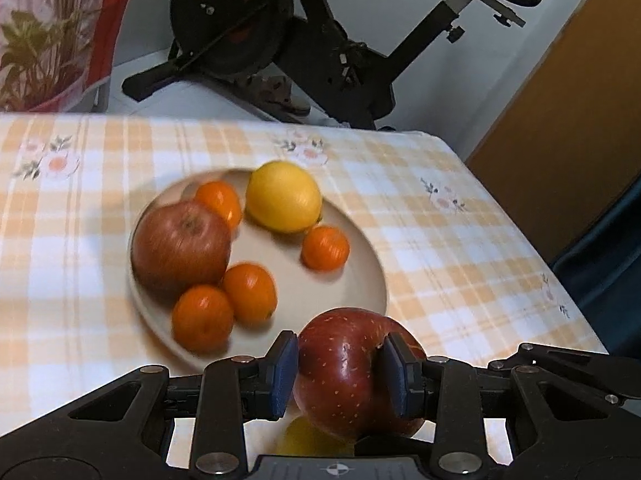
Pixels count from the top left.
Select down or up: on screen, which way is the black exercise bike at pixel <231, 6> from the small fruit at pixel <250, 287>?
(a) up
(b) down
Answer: a
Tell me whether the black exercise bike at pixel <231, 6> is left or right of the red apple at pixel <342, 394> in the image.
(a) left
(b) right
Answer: a
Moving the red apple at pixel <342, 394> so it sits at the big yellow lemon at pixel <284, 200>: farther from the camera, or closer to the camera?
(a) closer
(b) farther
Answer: b
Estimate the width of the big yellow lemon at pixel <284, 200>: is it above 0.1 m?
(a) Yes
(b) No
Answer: b
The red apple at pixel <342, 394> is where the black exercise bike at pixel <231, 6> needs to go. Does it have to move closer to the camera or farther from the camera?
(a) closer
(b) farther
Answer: a
